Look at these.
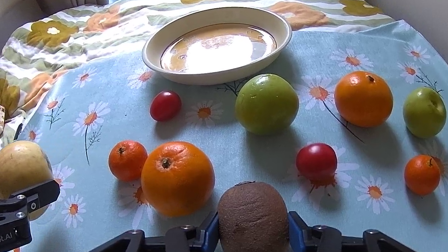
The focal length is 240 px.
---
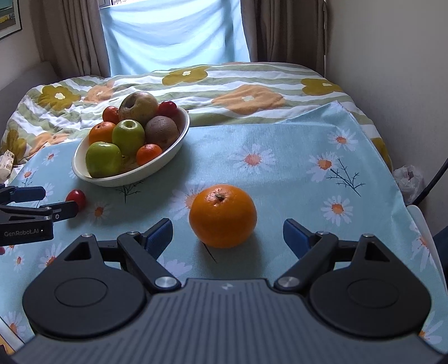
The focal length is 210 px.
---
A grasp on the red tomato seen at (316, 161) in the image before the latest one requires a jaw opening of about 33mm.
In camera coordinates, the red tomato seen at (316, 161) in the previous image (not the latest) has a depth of 177mm.
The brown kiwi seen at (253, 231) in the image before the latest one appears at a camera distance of 120mm.
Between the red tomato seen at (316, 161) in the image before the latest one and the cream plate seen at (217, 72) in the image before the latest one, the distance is 131mm.
